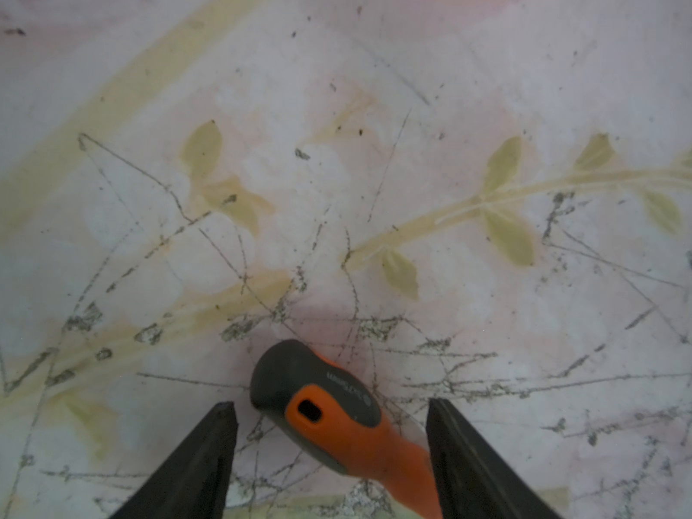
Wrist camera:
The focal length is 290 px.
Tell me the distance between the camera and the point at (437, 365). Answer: 4.7 inches
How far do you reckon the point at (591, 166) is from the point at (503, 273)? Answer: 2.4 inches
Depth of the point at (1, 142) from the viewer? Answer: 3.3 inches
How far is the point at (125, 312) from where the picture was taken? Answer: 3.7 inches
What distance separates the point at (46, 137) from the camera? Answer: 3.4 inches
